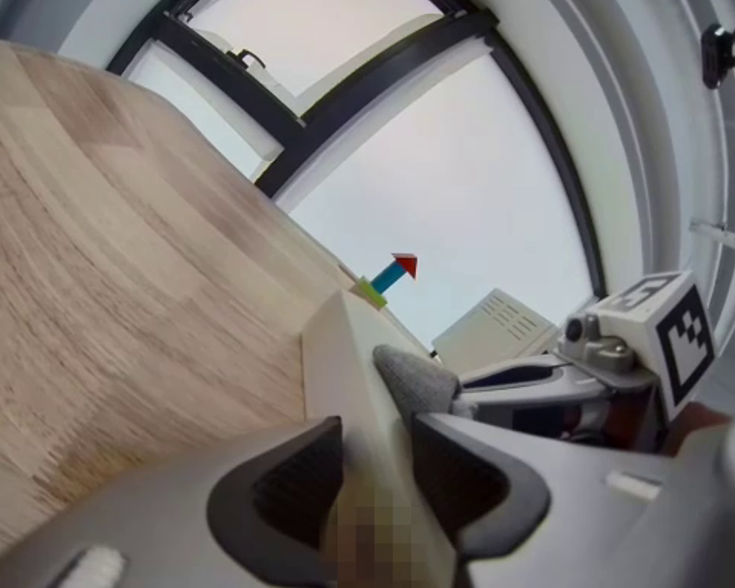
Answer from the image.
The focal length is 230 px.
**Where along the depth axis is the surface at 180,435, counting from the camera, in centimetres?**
7.0 centimetres

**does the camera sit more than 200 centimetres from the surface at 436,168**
No

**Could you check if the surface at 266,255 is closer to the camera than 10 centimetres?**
No

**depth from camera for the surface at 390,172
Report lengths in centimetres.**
78.8 centimetres

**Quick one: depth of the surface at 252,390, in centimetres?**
12.0 centimetres

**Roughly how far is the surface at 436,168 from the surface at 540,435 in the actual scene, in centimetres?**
90.5 centimetres

